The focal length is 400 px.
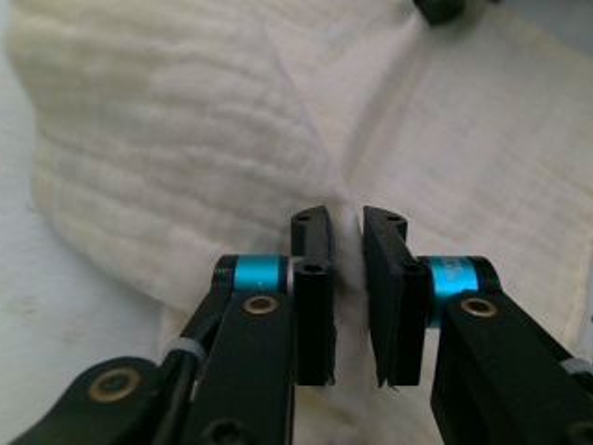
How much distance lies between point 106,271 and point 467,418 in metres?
0.09

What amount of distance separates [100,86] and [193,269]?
0.06 meters

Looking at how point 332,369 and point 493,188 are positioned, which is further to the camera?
point 493,188

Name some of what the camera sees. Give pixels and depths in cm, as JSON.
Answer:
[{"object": "cloth", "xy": [193, 121], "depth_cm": 10.2}]

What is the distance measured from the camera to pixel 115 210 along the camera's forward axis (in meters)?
0.10

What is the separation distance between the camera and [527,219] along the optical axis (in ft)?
0.47

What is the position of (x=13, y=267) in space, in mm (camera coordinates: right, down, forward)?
(-85, 14, 122)

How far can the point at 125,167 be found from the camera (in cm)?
10.7

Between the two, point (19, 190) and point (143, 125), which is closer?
point (143, 125)

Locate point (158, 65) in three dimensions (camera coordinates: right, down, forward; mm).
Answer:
(-35, -40, 104)

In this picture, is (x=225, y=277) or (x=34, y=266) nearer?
(x=225, y=277)

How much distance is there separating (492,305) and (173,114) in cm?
8.5

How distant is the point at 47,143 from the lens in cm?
11.8

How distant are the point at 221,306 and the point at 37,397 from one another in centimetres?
6.9

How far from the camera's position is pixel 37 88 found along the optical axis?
4.65 inches

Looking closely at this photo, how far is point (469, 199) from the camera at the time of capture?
14.5 cm

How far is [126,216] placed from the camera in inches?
4.03

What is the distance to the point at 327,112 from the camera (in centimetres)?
15.3
